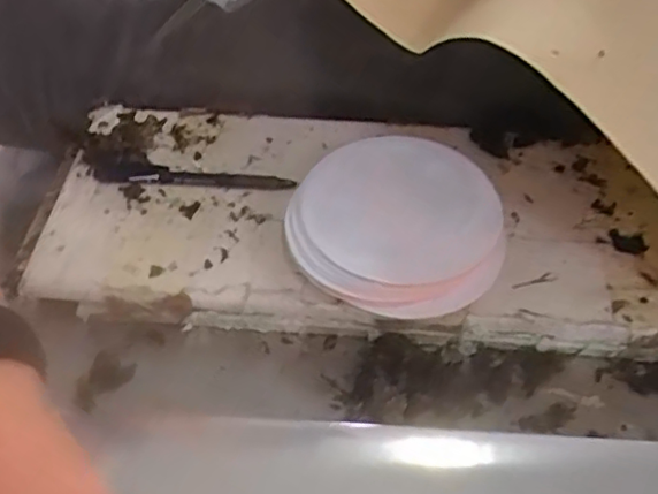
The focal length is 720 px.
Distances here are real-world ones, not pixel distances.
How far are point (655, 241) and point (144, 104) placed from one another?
1.214ft

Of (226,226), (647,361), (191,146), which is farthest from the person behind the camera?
(191,146)

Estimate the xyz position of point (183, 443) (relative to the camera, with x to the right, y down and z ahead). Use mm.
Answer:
(-74, 100, 362)

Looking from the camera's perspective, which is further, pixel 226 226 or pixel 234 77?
pixel 234 77

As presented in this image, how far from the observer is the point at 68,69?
532mm

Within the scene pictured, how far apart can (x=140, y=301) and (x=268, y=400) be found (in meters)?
0.098

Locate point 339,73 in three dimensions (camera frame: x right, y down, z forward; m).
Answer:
(0.008, -0.120, 0.496)

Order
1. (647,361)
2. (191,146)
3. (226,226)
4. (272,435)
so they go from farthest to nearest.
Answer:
1. (191,146)
2. (226,226)
3. (647,361)
4. (272,435)

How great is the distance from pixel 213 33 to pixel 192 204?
0.126m

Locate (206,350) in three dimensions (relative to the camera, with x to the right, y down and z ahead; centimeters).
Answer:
(-7.4, 6.2, 42.9)

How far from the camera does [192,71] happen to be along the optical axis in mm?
523

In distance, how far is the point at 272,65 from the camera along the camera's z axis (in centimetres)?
50.4

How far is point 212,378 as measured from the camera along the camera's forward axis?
1.347 feet

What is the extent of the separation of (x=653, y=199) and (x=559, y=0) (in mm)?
149

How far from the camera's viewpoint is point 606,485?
0.344 m

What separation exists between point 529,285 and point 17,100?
41.1 centimetres

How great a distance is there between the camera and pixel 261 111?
1.726 feet

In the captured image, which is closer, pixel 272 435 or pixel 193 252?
pixel 272 435

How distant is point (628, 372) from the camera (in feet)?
1.366

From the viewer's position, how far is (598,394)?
0.410 m

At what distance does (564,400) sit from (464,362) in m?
0.059

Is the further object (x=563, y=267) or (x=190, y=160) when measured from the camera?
(x=190, y=160)

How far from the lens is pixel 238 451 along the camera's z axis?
1.176ft
